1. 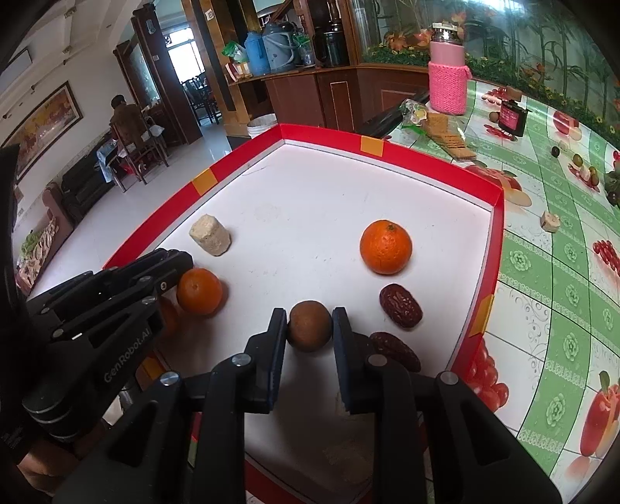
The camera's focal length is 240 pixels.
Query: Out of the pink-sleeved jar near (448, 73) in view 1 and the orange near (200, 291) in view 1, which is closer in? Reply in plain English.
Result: From the camera's viewpoint, the closer of the pink-sleeved jar near (448, 73) in view 1 and the orange near (200, 291) in view 1 is the orange.
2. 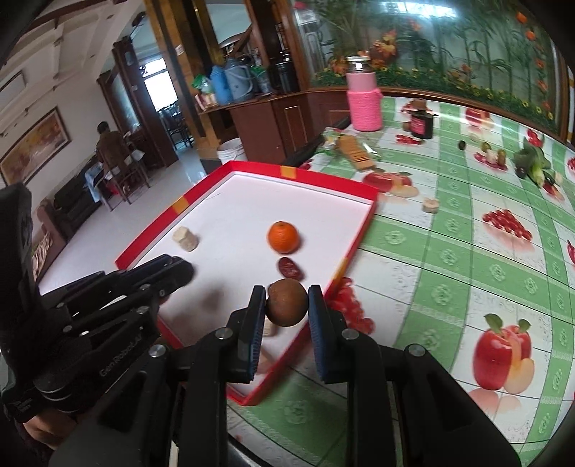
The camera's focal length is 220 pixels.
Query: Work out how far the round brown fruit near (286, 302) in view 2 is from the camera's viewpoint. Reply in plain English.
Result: The distance from the camera to the round brown fruit near (286, 302) in view 2 is 116 millimeters.
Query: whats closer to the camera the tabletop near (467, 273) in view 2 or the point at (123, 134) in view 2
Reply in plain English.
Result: Comparing the tabletop near (467, 273) in view 2 and the point at (123, 134) in view 2, the smaller distance from the camera belongs to the tabletop near (467, 273) in view 2.
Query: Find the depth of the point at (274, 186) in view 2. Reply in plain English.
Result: The point at (274, 186) in view 2 lies at roughly 327 millimeters from the camera.
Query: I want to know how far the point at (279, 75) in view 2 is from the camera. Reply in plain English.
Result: Along the camera's viewing axis, the point at (279, 75) in view 2 is 1179 millimeters out.
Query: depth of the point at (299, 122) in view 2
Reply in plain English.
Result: From the lens, the point at (299, 122) in view 2 is about 1382 millimeters away.
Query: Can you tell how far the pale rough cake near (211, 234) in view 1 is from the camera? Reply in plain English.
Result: The photo places the pale rough cake near (211, 234) in view 1 at a depth of 166 millimeters.
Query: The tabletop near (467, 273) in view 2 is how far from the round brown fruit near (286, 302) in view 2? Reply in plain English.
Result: From the round brown fruit near (286, 302) in view 2 to the tabletop near (467, 273) in view 2 it is 192 millimeters.
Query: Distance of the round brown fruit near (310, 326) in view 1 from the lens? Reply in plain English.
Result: From where the picture was taken, the round brown fruit near (310, 326) in view 1 is about 111 millimeters away.
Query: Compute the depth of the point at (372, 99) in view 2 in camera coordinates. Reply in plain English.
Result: The point at (372, 99) in view 2 lies at roughly 390 millimeters from the camera.
